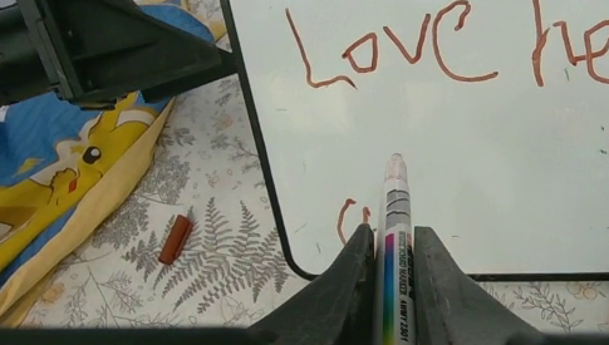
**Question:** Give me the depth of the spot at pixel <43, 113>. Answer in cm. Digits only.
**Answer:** 62.7

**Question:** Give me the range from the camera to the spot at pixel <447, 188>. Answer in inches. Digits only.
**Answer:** 12.4

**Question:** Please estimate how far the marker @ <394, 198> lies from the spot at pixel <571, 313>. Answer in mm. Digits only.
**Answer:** 218

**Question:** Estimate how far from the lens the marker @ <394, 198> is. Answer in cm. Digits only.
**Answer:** 17.1

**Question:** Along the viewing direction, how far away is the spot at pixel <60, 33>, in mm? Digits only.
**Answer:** 333

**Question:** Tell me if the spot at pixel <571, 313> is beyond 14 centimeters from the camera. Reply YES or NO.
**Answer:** YES

